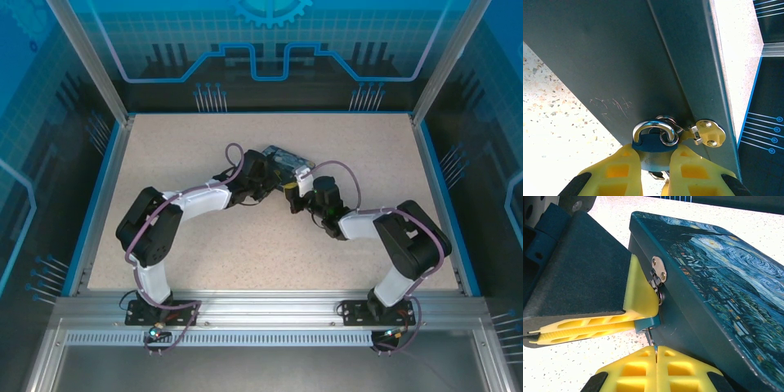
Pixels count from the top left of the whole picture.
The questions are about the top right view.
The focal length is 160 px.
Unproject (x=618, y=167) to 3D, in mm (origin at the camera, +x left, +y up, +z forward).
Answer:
(15, -31, 71)

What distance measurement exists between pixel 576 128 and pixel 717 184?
127mm

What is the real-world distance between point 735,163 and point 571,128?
13.2cm

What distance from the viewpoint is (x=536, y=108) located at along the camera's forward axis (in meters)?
0.119

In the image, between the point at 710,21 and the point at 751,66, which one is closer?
the point at 710,21

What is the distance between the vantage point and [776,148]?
52.3 cm

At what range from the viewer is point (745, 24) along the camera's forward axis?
407mm

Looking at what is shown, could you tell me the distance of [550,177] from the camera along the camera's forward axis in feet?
0.440

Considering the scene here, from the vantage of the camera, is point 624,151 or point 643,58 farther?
point 624,151

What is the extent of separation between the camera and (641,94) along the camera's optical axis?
73 mm

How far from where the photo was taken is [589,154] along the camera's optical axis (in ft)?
0.512

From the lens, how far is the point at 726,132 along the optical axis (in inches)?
3.04

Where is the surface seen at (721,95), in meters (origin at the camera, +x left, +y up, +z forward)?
(-0.026, 0.001, 0.060)

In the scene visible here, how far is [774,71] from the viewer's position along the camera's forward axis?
59.2 cm

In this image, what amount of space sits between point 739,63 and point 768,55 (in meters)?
0.289

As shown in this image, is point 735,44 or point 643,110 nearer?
point 643,110

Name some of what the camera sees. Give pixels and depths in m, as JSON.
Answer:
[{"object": "brass hasp plate", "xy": [709, 132], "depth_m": 0.077}, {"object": "padlock", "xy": [652, 144], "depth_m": 0.083}, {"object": "painted box", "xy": [624, 61], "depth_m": 0.062}, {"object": "silvery shackle", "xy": [654, 125], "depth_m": 0.075}]
